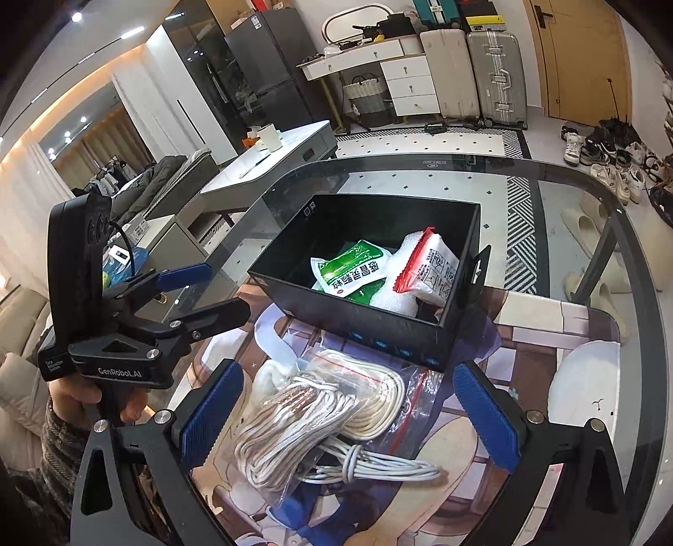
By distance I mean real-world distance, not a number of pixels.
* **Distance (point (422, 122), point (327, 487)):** 2139mm.
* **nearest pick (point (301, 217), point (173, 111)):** Point (301, 217).
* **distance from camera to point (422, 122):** 1622mm.
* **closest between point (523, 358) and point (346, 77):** Point (523, 358).
